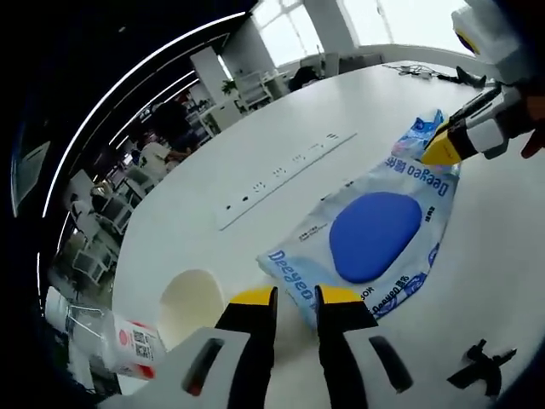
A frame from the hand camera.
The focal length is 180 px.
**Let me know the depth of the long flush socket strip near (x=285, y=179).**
Along the camera's viewing axis, the long flush socket strip near (x=285, y=179) is 281 millimetres out.

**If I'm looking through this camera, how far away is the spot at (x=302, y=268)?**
The depth of the spot at (x=302, y=268) is 156 millimetres.

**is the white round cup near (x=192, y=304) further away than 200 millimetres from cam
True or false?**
False.

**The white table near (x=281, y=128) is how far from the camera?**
From the viewpoint of this photo, the white table near (x=281, y=128) is 443 millimetres away.

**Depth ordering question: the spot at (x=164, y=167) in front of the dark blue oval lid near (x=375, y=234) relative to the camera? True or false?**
False.

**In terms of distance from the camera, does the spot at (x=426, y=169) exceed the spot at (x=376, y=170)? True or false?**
False.

